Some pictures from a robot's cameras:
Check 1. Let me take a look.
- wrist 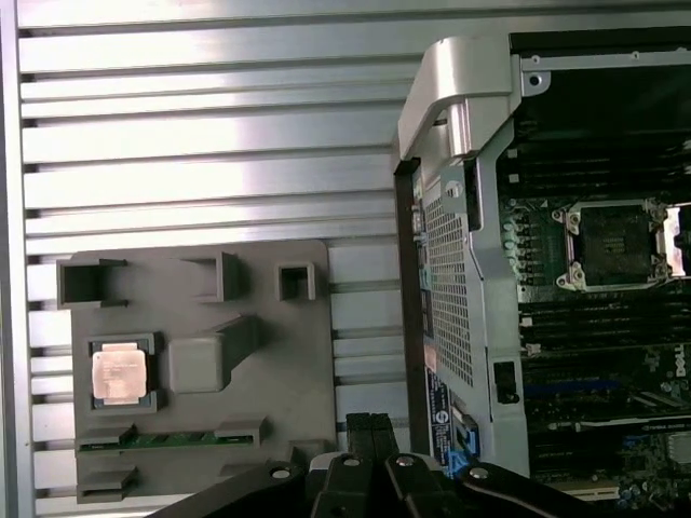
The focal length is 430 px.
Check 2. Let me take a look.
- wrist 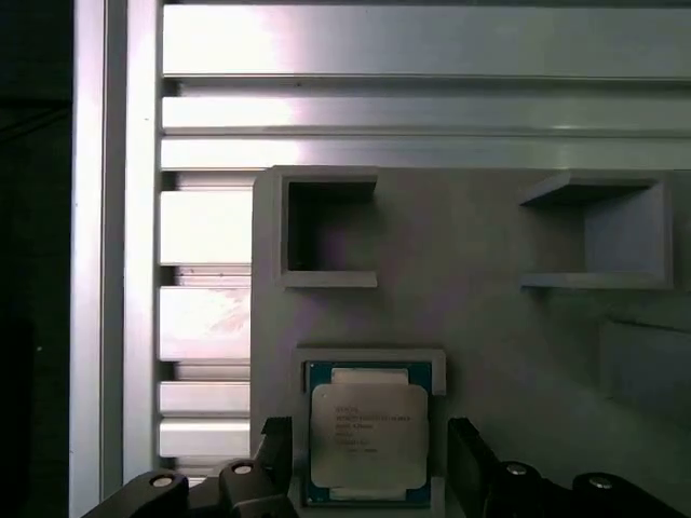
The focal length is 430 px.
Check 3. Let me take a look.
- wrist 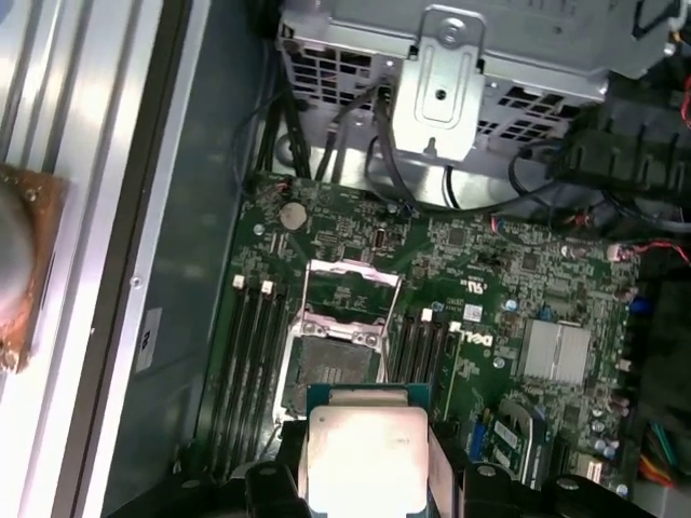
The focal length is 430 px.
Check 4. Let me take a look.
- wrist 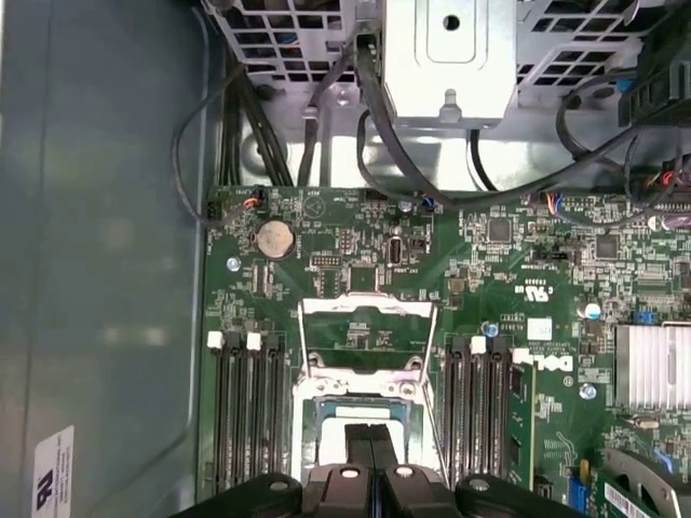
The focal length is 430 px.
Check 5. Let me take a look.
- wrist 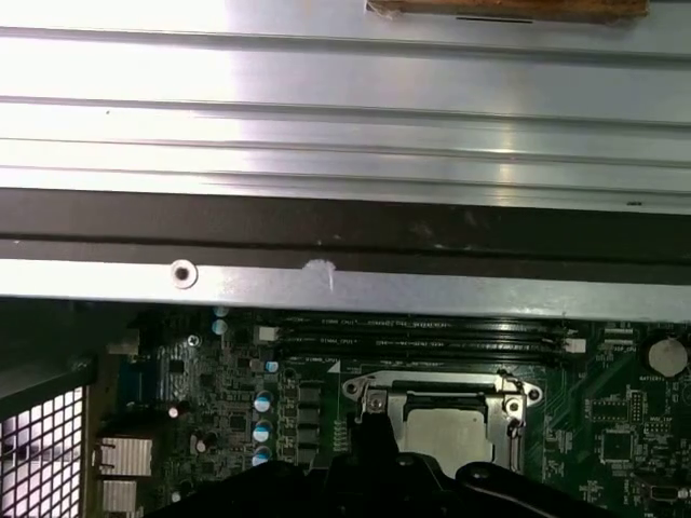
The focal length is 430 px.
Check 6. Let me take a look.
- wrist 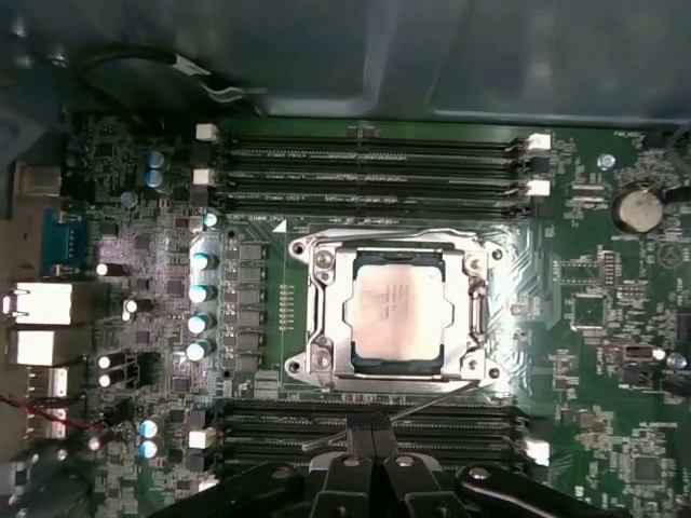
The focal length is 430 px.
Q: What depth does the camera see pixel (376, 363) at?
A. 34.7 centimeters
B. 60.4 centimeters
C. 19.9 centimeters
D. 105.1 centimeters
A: C. 19.9 centimeters
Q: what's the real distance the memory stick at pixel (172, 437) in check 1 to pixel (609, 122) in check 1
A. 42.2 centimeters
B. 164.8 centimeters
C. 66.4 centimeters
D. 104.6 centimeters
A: A. 42.2 centimeters
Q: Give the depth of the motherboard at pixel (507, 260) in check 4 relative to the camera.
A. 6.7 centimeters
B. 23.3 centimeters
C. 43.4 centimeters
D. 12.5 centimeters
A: B. 23.3 centimeters
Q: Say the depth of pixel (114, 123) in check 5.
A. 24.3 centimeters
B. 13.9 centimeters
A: A. 24.3 centimeters
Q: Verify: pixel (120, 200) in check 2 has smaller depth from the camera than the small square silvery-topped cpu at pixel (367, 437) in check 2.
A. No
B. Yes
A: A. No
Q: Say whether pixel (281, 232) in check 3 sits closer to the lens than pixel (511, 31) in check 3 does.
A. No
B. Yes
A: A. No
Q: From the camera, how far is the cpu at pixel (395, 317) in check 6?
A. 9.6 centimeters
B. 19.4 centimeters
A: B. 19.4 centimeters
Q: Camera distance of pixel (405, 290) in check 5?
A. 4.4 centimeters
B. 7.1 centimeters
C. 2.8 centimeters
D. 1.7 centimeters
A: B. 7.1 centimeters
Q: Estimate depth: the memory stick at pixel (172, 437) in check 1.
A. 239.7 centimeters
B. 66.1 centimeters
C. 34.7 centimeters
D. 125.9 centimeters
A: C. 34.7 centimeters
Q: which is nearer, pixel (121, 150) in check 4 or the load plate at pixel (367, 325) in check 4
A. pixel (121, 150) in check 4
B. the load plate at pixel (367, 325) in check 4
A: A. pixel (121, 150) in check 4
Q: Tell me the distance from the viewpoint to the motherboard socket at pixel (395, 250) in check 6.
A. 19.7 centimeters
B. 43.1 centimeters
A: A. 19.7 centimeters
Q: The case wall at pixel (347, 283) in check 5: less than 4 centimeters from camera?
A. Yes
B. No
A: B. No
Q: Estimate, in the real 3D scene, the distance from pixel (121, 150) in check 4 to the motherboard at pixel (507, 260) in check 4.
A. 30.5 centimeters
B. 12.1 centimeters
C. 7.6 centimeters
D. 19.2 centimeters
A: D. 19.2 centimeters
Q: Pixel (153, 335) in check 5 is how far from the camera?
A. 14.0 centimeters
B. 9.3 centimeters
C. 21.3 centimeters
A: C. 21.3 centimeters
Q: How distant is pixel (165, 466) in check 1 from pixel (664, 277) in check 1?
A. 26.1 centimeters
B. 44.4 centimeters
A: B. 44.4 centimeters
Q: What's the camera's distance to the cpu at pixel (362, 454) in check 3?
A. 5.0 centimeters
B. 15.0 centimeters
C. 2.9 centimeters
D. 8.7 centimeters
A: B. 15.0 centimeters
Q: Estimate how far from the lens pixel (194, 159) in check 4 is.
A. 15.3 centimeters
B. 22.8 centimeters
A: B. 22.8 centimeters
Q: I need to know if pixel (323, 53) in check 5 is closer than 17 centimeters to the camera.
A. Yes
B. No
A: B. No
